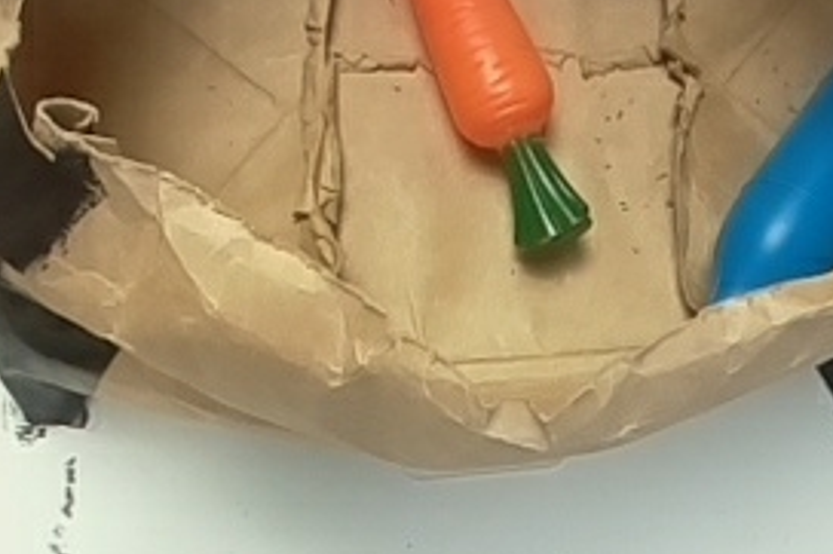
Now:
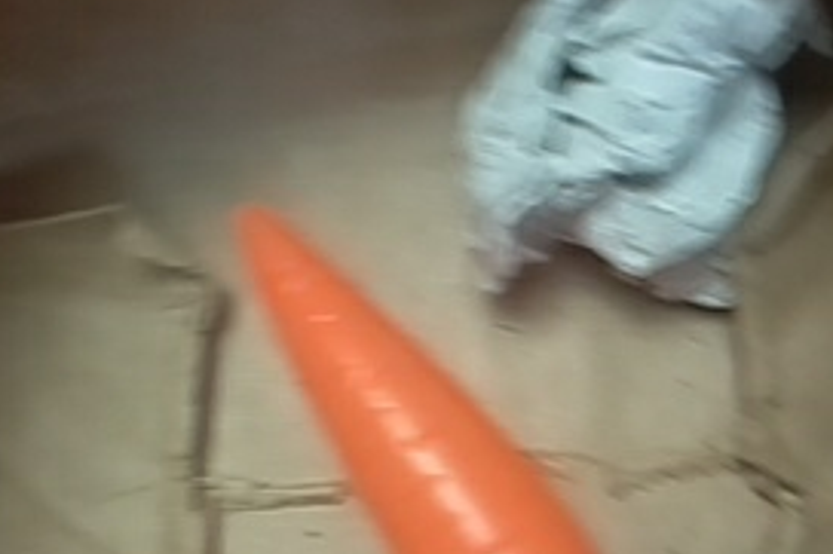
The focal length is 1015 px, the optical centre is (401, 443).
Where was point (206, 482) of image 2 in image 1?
[331, 51]
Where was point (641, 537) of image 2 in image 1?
[599, 100]
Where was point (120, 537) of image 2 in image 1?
[274, 82]
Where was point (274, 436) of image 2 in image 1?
[374, 28]
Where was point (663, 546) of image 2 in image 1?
[612, 106]
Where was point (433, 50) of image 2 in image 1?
out of view
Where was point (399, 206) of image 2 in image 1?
out of view
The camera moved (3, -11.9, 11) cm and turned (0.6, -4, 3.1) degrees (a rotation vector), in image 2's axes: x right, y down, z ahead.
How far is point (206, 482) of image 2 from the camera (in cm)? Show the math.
Match in image 1: (331, 51)
Lens distortion: small
With the camera's turn undone = (331, 51) rotated by (-0.6, 4, -3.1) degrees = (381, 67)
Parallax in y = 67 − 482 = -415 px
Pixels from centre = 67 − 443 = -376 px
Depth = (focal length × move down − pixels from centre × move ahead) / parallax = (1015 × (-11.9) − (-376) × 11) / (-415) = (-12078.5 − (-4136)) / (-415) = -7942.5 / (-415) = 19.1 cm
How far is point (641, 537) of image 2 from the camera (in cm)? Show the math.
Match in image 1: (599, 100)
Lens distortion: small
With the camera's turn undone = (599, 100) rotated by (-0.6, 4, -3.1) degrees = (654, 94)
Parallax in y = 94 − 537 = -443 px
Pixels from centre = 94 − 443 = -349 px
Depth = (focal length × move down − pixels from centre × move ahead) / parallax = (1015 × (-11.9) − (-349) × 11) / (-443) = (-12078.5 − (-3839)) / (-443) = -8239.5 / (-443) = 18.6 cm
